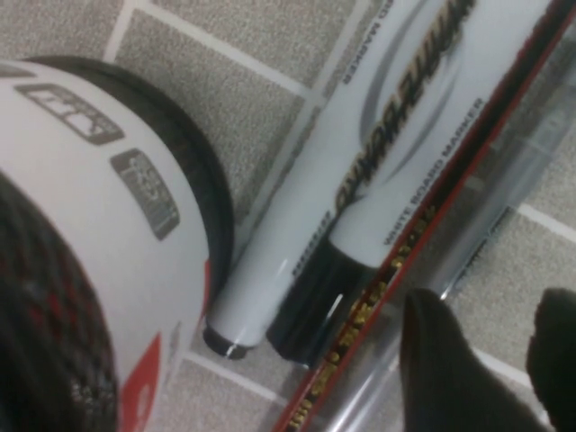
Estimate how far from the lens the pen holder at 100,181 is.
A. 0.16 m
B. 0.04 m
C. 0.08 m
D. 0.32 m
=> C
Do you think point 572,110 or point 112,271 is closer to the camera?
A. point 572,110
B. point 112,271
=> B
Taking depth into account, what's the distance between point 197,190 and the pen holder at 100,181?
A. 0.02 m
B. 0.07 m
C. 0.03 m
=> C
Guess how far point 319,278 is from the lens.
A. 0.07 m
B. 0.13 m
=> B
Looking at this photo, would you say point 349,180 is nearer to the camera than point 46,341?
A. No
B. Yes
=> A
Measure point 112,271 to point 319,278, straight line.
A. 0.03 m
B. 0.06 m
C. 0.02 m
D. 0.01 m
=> B
